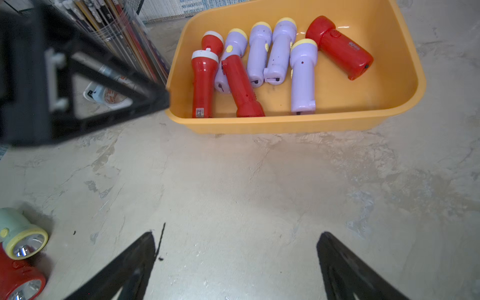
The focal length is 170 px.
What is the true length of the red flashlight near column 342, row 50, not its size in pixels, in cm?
12.2 centimetres
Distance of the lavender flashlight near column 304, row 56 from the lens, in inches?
11.3 inches
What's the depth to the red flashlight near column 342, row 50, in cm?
28.2 centimetres
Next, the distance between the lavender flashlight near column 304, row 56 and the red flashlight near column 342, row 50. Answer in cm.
6.4 centimetres
